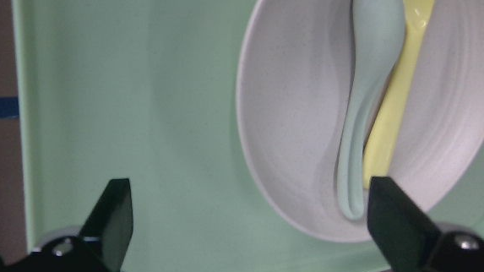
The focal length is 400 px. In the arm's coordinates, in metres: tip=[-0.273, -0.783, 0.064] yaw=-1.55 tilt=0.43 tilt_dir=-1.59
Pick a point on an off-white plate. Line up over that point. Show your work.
Off-white plate: pixel (295, 68)
Spot straight below the gripper: (201, 146)
Error right in the image ≈ 0.054 m
Error up in the image ≈ 0.038 m
Image right, in the arm's axes = (cos(yaw), sin(yaw)) = (cos(-1.55), sin(-1.55)) = (0.021, -1.000)
Image up, in the arm's axes = (-sin(yaw), cos(yaw)) = (1.000, 0.021)
Move = error right · image right + error up · image up = 0.054 · (0.021, -1.000) + 0.038 · (1.000, 0.021) = (0.039, -0.053) m
Goal = tip + move = (-0.273, -0.783) + (0.039, -0.053) = (-0.234, -0.836) m
Length of the move = √(0.039² + (-0.053)²) = 0.066 m
Lined up before the move (within 0.02 m)? 0.066 ≥ 0.02, so no
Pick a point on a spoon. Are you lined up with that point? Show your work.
Spoon: pixel (377, 5)
Spot straight below the gripper: (201, 146)
Error right in the image ≈ 0.098 m
Error up in the image ≈ 0.071 m
Image right, in the arm's axes = (cos(yaw), sin(yaw)) = (cos(-1.55), sin(-1.55)) = (0.021, -1.000)
Image up, in the arm's axes = (-sin(yaw), cos(yaw)) = (1.000, 0.021)
Move = error right · image right + error up · image up = 0.098 · (0.021, -1.000) + 0.071 · (1.000, 0.021) = (0.073, -0.097) m
Goal = tip + move = (-0.273, -0.783) + (0.073, -0.097) = (-0.200, -0.880) m
Length of the move = √(0.073² + (-0.097)²) = 0.121 m
Lined up (within 0.02 m)? 0.121 ≥ 0.02, so no
